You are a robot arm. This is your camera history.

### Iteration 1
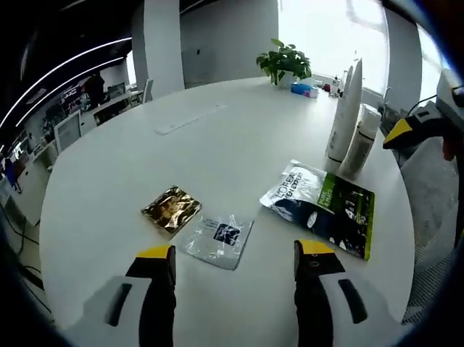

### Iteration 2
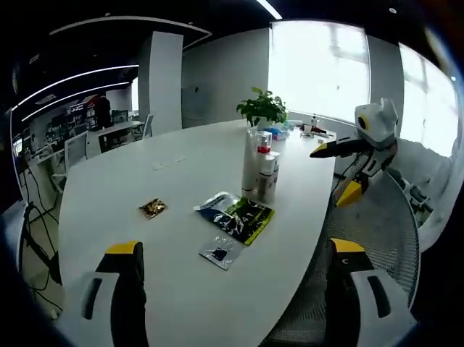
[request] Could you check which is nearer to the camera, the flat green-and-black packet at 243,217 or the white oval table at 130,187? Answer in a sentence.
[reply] Of the flat green-and-black packet at 243,217 and the white oval table at 130,187, the lower depth value goes to the flat green-and-black packet.
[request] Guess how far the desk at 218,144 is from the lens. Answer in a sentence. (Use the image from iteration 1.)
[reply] By my estimate, the desk at 218,144 is 294 millimeters from the camera.
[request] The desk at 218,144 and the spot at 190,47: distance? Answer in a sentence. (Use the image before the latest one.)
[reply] From the desk at 218,144 to the spot at 190,47 it is 3600 millimeters.
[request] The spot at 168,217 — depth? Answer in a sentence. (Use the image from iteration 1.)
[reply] The distance from the camera to the spot at 168,217 is 169 millimeters.
